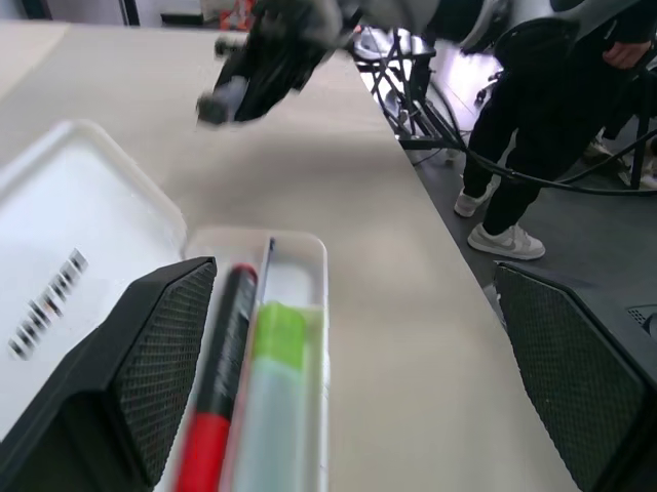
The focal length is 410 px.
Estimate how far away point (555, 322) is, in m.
0.077
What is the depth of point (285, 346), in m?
0.197
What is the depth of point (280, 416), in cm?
17.4
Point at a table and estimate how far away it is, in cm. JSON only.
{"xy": [390, 256], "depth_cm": 27.3}
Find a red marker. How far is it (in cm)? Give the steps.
Pixel: (221, 378)
Opposite edges: (203, 376), (238, 383)
Size in pixels = sqrt((238 - 203)**2 + (383 - 376)**2) = 36 px
Actual size ~ 1.7 cm
Distance = focal length * actual size / size in pixels = 410 * 1.7 / 36 = 19.4 cm
